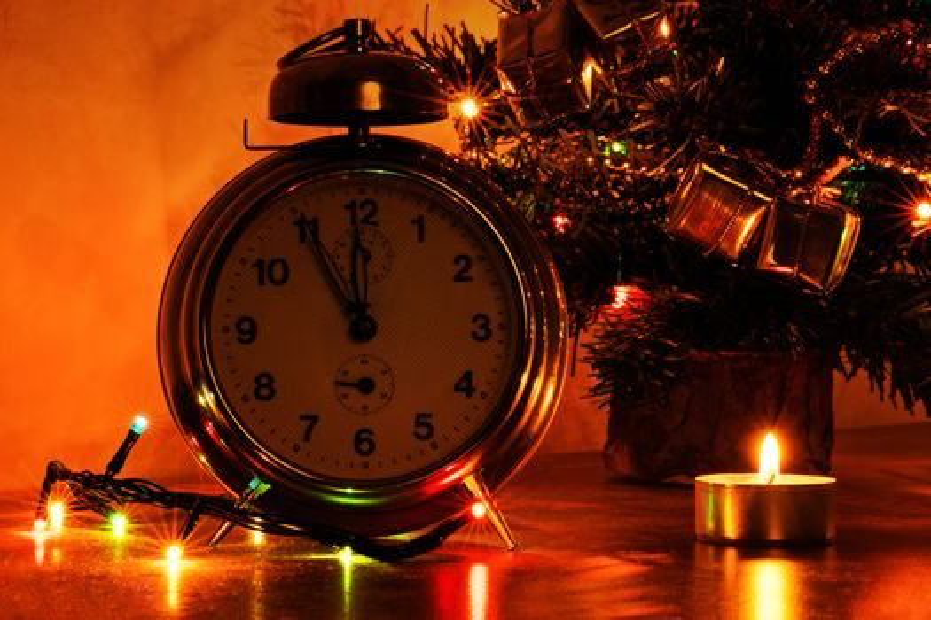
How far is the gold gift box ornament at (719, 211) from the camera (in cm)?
88.9
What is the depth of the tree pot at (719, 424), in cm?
97.0
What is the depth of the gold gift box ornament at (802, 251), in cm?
88.6
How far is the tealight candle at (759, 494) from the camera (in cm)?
82.6
